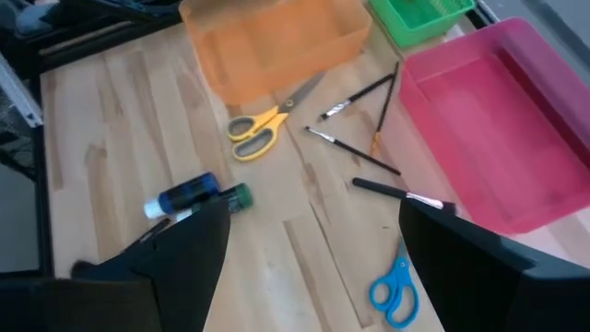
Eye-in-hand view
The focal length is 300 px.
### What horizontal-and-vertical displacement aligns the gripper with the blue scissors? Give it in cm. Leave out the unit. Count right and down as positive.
11.6, 20.6

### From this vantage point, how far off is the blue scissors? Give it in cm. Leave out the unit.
36.6

